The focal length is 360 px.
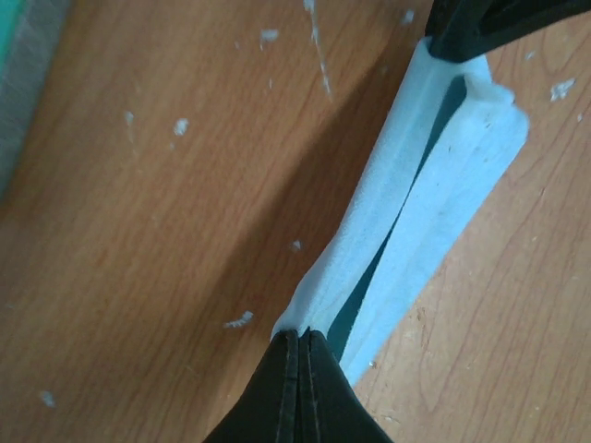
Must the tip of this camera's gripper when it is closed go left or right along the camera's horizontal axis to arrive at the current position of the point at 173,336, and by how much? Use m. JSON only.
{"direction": "left", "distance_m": 0.043}

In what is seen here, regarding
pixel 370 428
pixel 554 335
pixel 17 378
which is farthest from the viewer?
pixel 554 335

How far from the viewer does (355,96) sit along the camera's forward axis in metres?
0.139

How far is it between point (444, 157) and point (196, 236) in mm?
95

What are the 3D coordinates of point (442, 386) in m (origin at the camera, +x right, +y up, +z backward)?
(0.057, -0.062, -0.137)

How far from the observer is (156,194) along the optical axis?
0.128 m

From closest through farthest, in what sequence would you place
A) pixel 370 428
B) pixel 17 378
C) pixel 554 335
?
1. pixel 370 428
2. pixel 17 378
3. pixel 554 335

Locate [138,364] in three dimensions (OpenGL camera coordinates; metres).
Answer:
(-0.054, -0.049, -0.124)

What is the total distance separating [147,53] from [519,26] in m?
0.125

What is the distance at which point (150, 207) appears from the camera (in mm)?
128

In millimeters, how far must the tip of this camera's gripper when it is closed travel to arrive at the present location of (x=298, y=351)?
13

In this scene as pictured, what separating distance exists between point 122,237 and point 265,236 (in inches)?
1.98

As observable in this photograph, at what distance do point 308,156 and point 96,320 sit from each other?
9.5 centimetres

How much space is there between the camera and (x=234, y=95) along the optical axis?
133 millimetres

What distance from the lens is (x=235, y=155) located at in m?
0.132

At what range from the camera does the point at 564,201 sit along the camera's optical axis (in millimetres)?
147

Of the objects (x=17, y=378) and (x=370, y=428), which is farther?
(x=17, y=378)

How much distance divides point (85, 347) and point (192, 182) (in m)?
0.068

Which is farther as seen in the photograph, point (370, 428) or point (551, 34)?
point (551, 34)

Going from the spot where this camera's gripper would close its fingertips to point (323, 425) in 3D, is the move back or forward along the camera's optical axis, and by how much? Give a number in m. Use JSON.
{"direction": "back", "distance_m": 0.041}

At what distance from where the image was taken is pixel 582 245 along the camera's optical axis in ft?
0.482

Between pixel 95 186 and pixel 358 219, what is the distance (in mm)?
92

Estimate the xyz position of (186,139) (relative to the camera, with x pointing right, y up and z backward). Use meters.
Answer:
(-0.038, 0.030, -0.131)

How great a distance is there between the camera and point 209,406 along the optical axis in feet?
0.415

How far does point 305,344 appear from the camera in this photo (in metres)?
0.085

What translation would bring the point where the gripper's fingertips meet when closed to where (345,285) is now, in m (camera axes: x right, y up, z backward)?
(0.016, 0.014, -0.026)
